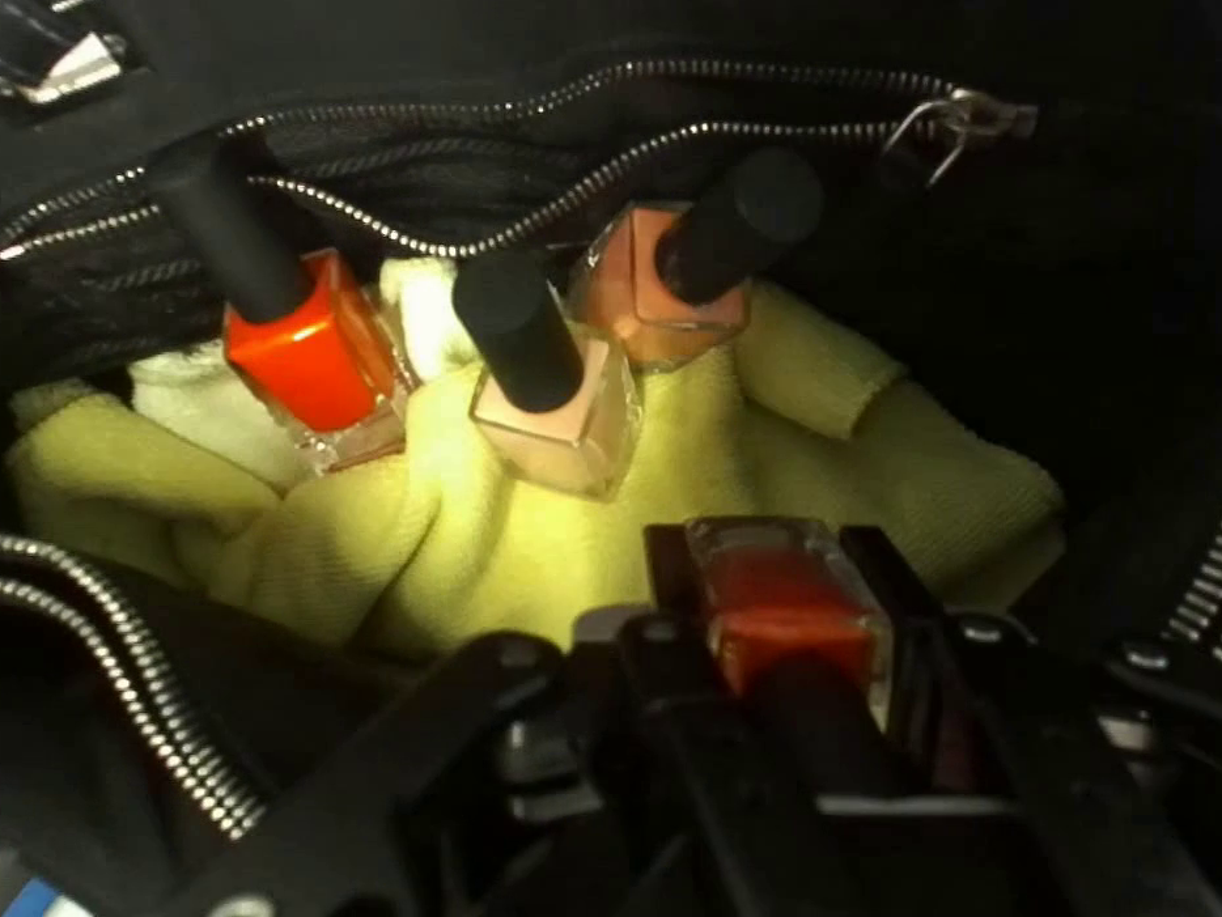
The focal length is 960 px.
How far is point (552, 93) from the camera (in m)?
0.18
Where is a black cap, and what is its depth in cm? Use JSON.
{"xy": [752, 215], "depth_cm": 15.2}
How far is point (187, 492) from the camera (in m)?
0.23
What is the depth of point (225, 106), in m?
0.18
